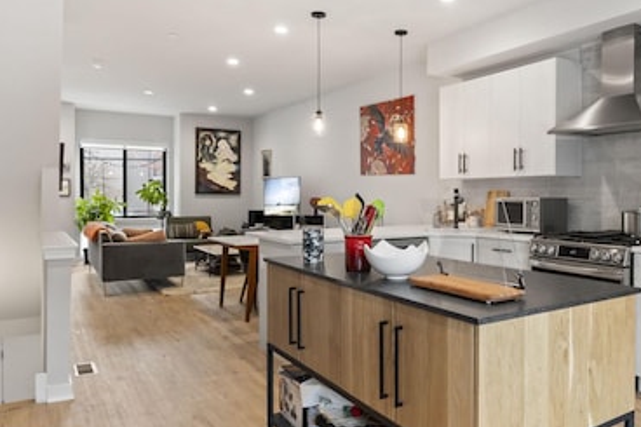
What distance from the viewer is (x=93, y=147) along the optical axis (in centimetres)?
1071

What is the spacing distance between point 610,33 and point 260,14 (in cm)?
279

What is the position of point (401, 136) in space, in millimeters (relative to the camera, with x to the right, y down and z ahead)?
(787, -736, 5077)

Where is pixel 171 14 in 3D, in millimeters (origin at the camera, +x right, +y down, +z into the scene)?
(-1239, -1691, 4698)

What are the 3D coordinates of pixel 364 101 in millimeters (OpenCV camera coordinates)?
(620, -1512, 7212)

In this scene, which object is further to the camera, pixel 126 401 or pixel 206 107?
pixel 206 107

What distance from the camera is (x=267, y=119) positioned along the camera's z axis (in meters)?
10.6

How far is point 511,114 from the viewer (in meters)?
4.39

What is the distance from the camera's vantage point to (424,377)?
1738mm

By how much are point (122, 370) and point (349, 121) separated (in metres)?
4.60

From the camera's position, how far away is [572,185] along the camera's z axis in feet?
14.0

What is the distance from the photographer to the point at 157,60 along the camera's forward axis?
21.0ft

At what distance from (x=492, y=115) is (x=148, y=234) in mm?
4744

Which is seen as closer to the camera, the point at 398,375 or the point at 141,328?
the point at 398,375

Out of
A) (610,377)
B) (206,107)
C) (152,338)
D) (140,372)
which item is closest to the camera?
(610,377)

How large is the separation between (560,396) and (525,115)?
3089 millimetres

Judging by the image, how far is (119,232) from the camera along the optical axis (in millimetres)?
7449

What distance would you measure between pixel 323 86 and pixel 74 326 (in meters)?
4.32

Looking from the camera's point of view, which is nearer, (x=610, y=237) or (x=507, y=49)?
(x=610, y=237)

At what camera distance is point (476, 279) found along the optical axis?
1993 mm

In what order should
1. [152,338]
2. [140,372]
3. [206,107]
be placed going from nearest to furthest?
1. [140,372]
2. [152,338]
3. [206,107]

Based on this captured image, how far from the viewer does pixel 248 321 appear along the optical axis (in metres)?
5.51

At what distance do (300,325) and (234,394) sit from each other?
128 cm
